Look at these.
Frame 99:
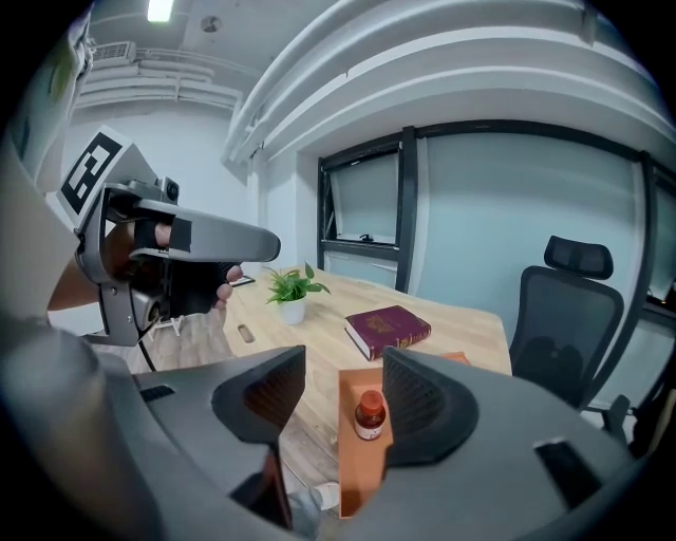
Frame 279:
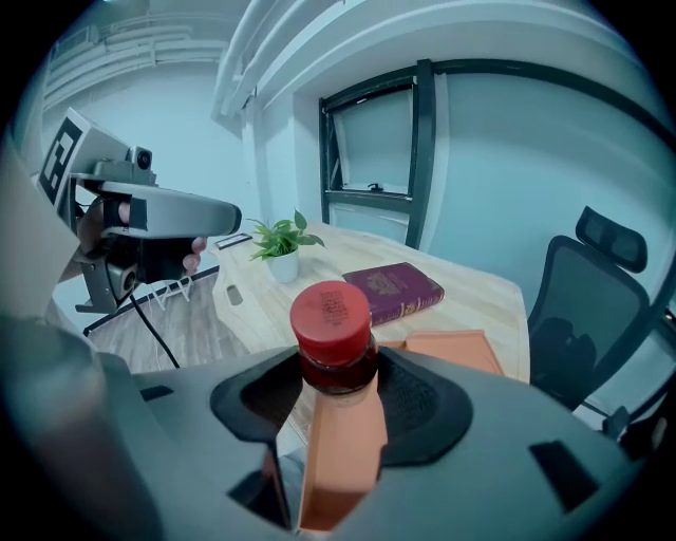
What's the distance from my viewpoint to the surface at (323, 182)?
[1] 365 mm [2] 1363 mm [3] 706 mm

[2]

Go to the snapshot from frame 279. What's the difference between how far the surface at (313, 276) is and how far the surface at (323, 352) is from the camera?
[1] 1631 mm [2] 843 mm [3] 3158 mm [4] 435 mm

[4]

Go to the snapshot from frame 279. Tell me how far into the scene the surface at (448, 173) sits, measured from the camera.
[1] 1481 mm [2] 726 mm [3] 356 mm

[2]

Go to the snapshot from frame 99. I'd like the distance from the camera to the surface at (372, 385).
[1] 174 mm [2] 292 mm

[2]

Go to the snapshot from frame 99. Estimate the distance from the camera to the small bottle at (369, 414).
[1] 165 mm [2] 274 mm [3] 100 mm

[1]

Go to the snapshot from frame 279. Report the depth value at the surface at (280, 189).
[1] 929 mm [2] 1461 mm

[2]

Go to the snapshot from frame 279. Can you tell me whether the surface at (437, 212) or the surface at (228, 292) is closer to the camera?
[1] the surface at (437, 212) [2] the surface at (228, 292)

[2]

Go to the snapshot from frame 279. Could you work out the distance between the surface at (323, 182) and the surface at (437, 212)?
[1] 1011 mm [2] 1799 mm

[1]

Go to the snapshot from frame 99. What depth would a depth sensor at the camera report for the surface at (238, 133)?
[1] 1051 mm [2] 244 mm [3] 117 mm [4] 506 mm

[1]

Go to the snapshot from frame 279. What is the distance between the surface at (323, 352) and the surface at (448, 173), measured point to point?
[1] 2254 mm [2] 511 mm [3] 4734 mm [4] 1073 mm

[4]

